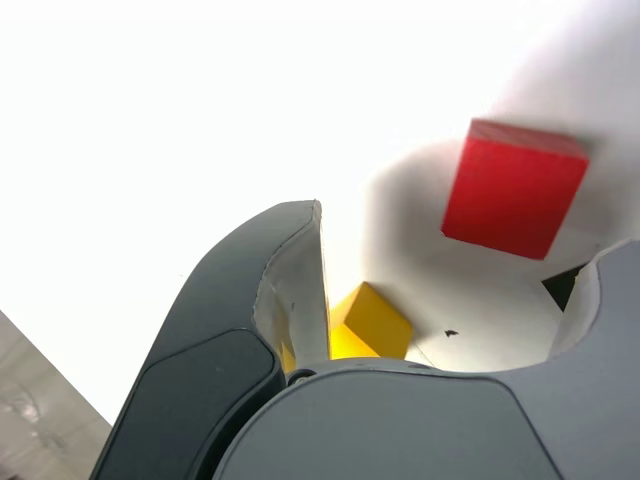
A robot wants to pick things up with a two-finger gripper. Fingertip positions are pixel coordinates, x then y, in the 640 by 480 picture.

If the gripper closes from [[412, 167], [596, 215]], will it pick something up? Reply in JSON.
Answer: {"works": true}

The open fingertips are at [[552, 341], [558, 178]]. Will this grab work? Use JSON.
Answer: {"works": false, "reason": "finger_hits_object"}

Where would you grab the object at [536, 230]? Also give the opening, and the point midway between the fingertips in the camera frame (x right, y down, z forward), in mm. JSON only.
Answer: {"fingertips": [[430, 161], [585, 195]], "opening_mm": 63, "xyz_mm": [80, -27, 167]}

